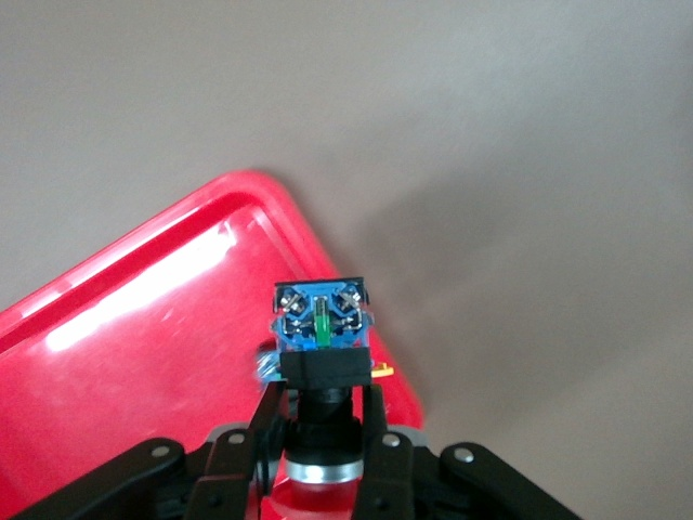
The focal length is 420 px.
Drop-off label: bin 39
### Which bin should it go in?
Bin 39

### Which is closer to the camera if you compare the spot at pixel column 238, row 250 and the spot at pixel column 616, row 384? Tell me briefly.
Looks like the spot at pixel column 238, row 250.

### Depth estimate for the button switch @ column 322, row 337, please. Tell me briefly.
5.7 inches or so.

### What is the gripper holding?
It appears to be holding a small blue electrical part with a green strip in the middle.

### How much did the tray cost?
Can't tell from the photo.

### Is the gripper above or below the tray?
Above

